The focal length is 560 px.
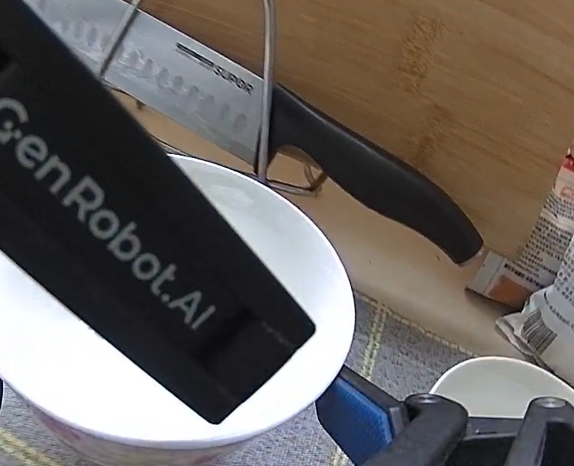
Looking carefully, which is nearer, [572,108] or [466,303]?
[572,108]

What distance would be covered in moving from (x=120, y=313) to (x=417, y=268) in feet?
1.012

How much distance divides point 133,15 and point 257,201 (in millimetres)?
170

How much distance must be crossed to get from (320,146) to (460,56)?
8.8cm

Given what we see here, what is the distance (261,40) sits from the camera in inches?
11.02

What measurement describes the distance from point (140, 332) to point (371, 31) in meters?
0.254

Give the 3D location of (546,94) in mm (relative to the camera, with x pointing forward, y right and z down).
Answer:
(270, 139, -70)

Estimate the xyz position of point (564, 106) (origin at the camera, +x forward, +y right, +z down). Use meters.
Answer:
(0.270, 0.150, -0.064)

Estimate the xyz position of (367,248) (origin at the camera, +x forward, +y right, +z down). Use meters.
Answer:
(0.345, 0.049, 0.009)

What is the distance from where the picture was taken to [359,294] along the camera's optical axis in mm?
303

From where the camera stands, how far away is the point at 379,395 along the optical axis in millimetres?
115

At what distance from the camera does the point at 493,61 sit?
0.888 feet

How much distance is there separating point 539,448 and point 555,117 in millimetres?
237

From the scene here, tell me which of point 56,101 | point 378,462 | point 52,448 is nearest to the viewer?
point 56,101

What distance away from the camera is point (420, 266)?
34.8 centimetres

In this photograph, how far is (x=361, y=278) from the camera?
1.052 feet

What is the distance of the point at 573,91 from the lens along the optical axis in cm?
26.7

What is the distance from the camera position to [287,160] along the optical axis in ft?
0.982

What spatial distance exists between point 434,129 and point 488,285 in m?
0.114

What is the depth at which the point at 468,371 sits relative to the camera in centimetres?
21.4

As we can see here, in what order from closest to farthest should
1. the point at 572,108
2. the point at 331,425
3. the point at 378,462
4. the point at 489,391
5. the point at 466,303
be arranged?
the point at 378,462, the point at 331,425, the point at 489,391, the point at 572,108, the point at 466,303

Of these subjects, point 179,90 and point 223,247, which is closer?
point 223,247
